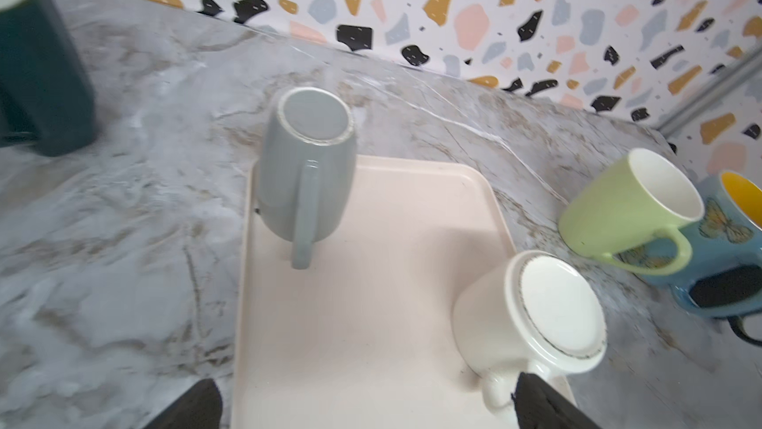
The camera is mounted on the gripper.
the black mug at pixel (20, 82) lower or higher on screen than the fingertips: higher
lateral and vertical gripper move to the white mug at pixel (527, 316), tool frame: 4.1 inches right, 2.0 inches down
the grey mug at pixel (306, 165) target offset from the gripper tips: 1.6 inches left, 1.3 inches up, 5.0 inches forward
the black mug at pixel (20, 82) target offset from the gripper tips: 8.6 inches left, 3.1 inches up, 5.6 inches forward
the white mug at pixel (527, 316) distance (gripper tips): 5.7 inches
